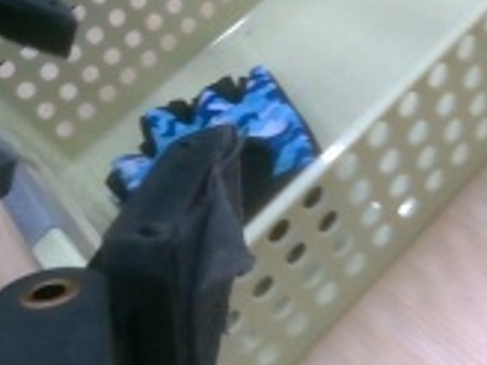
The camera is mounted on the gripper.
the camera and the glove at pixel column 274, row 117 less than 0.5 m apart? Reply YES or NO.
YES

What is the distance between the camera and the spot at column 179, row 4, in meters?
Its depth is about 0.373 m.

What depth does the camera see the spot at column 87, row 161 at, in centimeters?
About 37.8 cm from the camera.

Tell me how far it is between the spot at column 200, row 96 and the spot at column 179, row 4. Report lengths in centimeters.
Somewhere around 7.4 cm.

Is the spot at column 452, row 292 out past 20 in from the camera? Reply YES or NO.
NO

